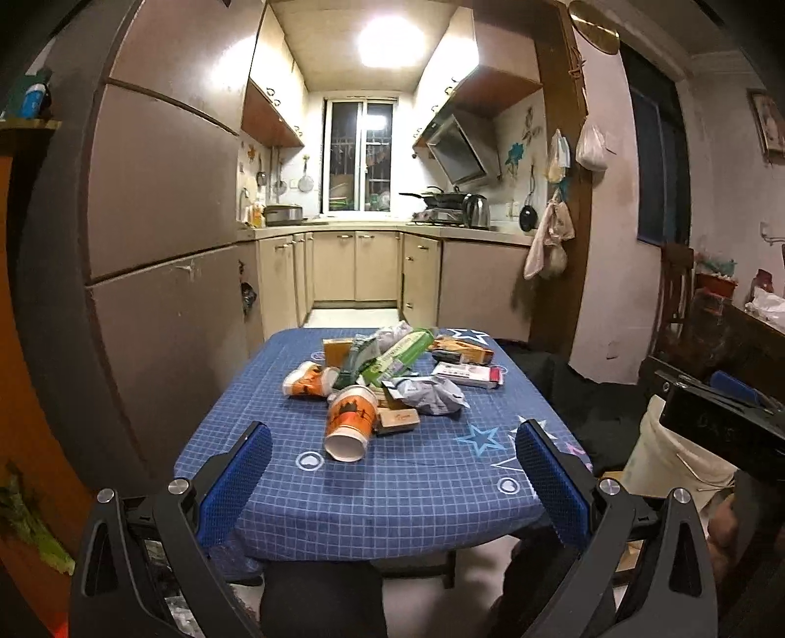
Is the width of the orange paper cup under 1 in? -> nope
With the white plastic bag at pixel (589,153) as the goal, is the required motion of the orange paper cup to the left or to the right in the image? -> right
In the frame, which way do you look from the white plastic bag at pixel (589,153) to find the orange paper cup: down or up? -> down
to bring the white plastic bag at pixel (589,153) to the orange paper cup, closer to camera or farther from camera? -> closer
